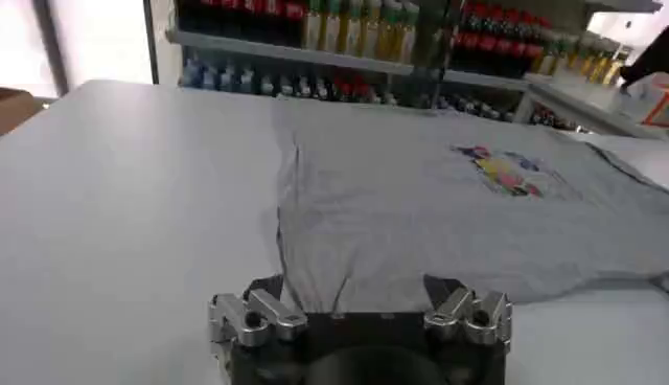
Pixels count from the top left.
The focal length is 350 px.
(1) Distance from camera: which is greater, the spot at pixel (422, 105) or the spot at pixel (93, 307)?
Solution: spot at pixel (422, 105)
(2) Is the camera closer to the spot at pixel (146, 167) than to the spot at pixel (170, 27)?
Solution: Yes.
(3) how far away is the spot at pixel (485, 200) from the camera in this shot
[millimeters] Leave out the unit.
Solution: 405
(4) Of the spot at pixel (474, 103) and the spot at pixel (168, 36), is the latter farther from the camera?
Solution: No.
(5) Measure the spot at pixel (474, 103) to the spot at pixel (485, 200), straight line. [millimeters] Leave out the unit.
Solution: 1256
